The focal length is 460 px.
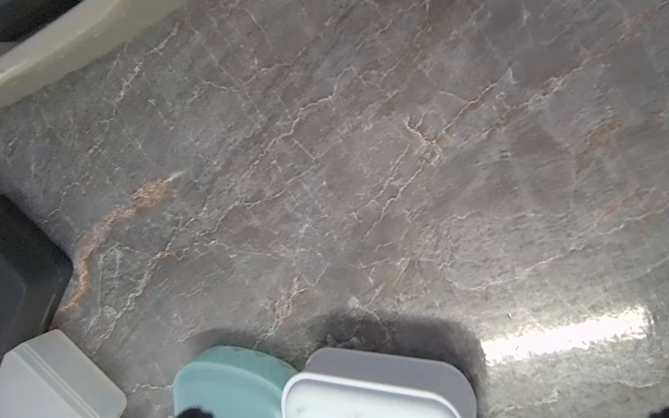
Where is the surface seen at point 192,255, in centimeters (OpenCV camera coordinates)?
(-7.3, 2.3, 27.0)

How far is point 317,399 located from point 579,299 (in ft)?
0.40

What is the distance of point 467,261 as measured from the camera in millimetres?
201

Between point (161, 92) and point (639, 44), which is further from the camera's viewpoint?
point (161, 92)

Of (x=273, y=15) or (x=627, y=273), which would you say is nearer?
(x=627, y=273)

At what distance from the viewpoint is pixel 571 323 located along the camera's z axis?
18.6 centimetres

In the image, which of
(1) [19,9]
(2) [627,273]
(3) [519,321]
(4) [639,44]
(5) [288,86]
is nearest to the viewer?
(4) [639,44]

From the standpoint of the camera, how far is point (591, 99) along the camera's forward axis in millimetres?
163

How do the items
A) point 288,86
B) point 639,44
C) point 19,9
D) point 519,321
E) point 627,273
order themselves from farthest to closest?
point 19,9
point 288,86
point 519,321
point 627,273
point 639,44

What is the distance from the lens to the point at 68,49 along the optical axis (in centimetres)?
18.9

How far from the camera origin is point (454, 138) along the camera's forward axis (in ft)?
0.63

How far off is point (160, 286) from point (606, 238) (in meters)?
0.24

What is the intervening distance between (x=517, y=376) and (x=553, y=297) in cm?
4.0

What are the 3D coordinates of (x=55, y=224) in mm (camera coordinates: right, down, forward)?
(-159, 7, 310)

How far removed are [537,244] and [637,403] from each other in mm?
77

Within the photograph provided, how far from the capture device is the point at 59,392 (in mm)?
303

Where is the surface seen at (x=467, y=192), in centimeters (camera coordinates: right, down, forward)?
(5.9, -0.7, 19.4)

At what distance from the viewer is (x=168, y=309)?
0.29m

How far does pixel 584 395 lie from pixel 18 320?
30.5 centimetres

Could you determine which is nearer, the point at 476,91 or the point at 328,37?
the point at 476,91

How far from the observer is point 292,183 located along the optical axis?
9.13 inches

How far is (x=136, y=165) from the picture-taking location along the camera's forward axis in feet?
0.89

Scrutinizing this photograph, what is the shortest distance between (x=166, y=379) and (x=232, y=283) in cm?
8.1
